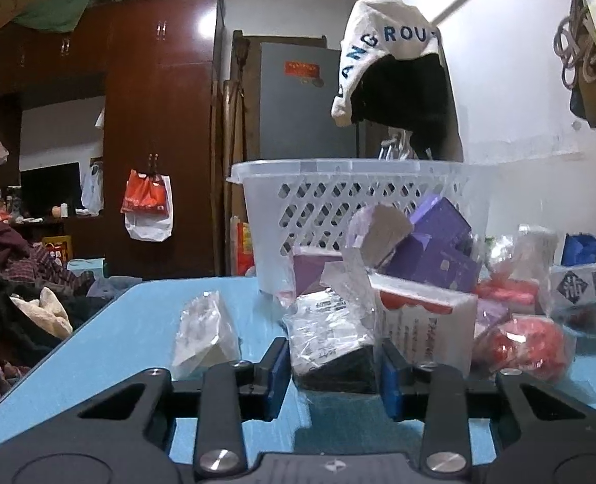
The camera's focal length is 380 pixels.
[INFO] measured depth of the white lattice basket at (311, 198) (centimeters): 35.2
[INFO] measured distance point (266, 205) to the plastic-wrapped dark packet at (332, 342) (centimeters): 23.3
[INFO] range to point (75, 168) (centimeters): 255.8
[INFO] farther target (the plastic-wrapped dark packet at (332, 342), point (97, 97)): point (97, 97)
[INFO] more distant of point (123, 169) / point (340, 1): point (340, 1)
